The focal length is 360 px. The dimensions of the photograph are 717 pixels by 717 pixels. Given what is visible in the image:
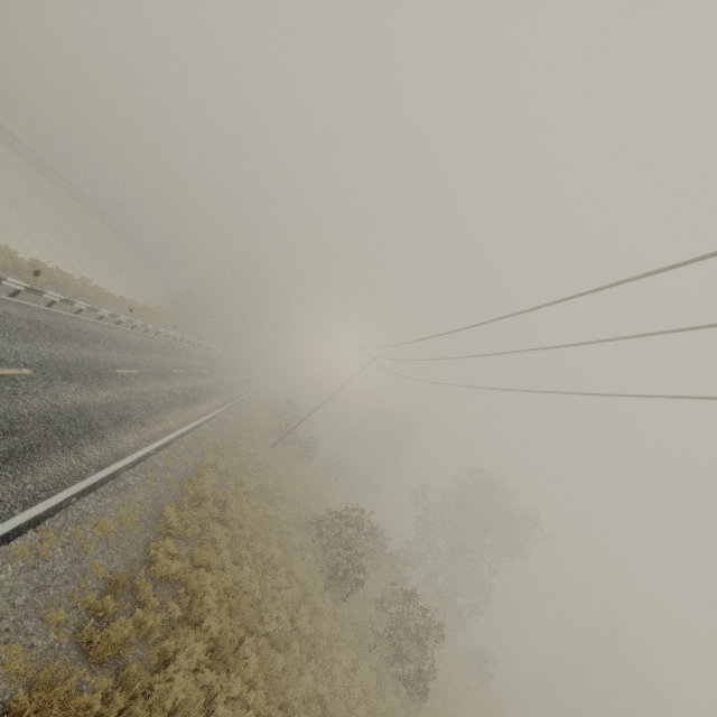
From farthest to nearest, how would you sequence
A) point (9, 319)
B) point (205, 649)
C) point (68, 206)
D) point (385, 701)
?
1. point (68, 206)
2. point (385, 701)
3. point (9, 319)
4. point (205, 649)

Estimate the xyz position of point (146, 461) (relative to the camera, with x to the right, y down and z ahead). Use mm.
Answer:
(-7324, 3536, 12367)

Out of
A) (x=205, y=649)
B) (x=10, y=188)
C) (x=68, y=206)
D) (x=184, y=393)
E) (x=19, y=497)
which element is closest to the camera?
(x=19, y=497)

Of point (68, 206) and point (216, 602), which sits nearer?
point (216, 602)

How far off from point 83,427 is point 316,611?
36.2 feet

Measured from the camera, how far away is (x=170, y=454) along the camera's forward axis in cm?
1412

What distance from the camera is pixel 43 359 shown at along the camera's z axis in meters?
11.3

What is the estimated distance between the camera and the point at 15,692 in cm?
496

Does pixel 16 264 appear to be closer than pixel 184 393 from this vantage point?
Yes

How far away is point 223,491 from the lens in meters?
14.6

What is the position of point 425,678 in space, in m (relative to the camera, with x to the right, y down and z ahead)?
(2.78, 13.36, 14.98)

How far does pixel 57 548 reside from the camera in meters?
7.14

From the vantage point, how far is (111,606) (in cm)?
680

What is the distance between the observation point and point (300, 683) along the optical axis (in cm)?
998

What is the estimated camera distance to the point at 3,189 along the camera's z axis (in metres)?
26.2

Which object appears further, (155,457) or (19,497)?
(155,457)

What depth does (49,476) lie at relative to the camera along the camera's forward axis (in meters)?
8.09
